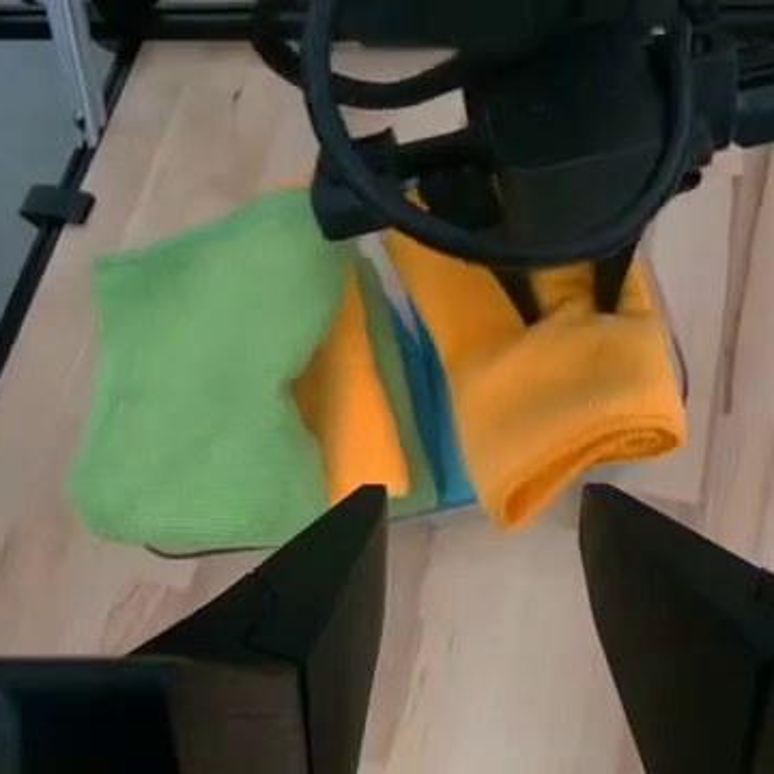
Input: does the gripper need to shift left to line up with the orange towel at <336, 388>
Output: yes
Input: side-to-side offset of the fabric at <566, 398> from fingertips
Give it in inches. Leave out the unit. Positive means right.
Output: 2
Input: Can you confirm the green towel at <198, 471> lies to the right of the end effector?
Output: no
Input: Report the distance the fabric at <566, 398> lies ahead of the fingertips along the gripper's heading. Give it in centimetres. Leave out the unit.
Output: 17
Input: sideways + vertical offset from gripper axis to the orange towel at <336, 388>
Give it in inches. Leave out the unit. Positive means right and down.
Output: -2, 2
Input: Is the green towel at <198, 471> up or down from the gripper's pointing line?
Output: down
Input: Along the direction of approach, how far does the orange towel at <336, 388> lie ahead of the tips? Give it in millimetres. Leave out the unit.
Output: 202
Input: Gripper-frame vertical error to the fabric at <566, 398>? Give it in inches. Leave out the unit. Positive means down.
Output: 2
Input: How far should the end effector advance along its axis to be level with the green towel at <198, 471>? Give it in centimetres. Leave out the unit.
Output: 17
